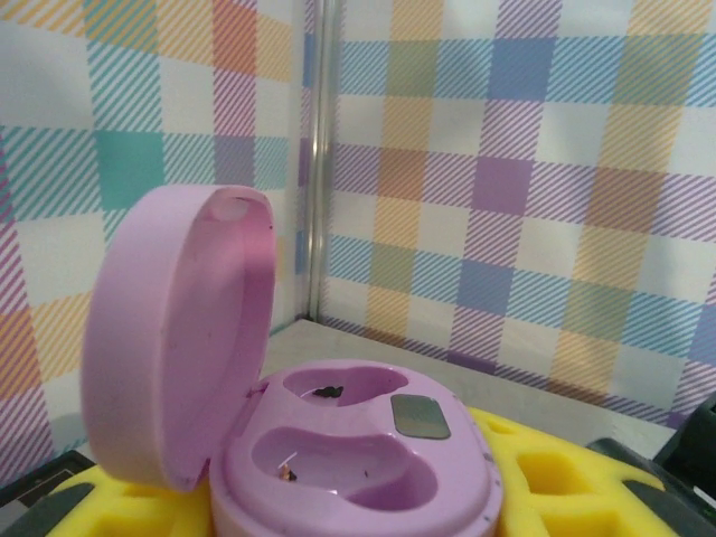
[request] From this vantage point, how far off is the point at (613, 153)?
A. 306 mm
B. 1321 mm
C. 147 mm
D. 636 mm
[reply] D
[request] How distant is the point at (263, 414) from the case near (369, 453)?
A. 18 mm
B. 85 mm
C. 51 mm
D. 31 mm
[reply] A
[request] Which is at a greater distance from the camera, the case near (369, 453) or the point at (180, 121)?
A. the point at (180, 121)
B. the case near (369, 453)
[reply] A
